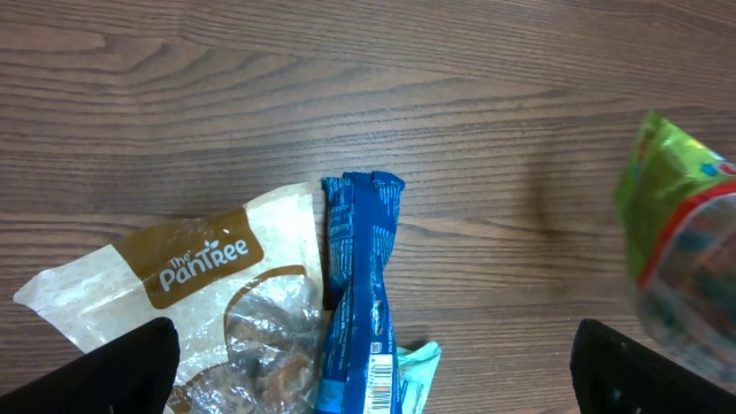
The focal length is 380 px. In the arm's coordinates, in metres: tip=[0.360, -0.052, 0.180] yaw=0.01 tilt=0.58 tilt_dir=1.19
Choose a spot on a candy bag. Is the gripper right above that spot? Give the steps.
Candy bag: pixel (219, 271)
Going straight down, the gripper lands at: (308, 276)
Gap right in the picture ~ -0.055 m
Gap up in the picture ~ 0.005 m
Picture right, in the arm's axes = (cos(yaw), sin(yaw)) = (cos(0.01), sin(0.01)) = (1.000, 0.010)
Picture up, in the arm's axes = (-sin(yaw), cos(yaw)) = (-0.010, 1.000)
Move = gap right * picture right + gap up * picture up = -0.055 * (1.000, 0.010) + 0.005 * (-0.010, 1.000) = (-0.055, 0.004) m
Goal = tip + move = (0.360, -0.052) + (-0.055, 0.004) = (0.305, -0.048) m
Distance to move = sqrt((-0.055)**2 + 0.004**2) = 0.055 m
Lined up (within 0.02 m)? 0.055 >= 0.02, so no
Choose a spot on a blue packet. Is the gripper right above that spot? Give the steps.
Blue packet: pixel (359, 380)
Going straight down, the gripper lands at: (308, 276)
Gap right in the picture ~ 0.026 m
Gap up in the picture ~ -0.054 m
Picture right, in the arm's axes = (cos(yaw), sin(yaw)) = (cos(0.01), sin(0.01)) = (1.000, 0.010)
Picture up, in the arm's axes = (-sin(yaw), cos(yaw)) = (-0.010, 1.000)
Move = gap right * picture right + gap up * picture up = 0.026 * (1.000, 0.010) + (-0.054) * (-0.010, 1.000) = (0.027, -0.054) m
Goal = tip + move = (0.360, -0.052) + (0.027, -0.054) = (0.387, -0.106) m
Distance to move = sqrt(0.027**2 + (-0.054)**2) = 0.060 m
Lined up (within 0.02 m)? 0.060 >= 0.02, so no
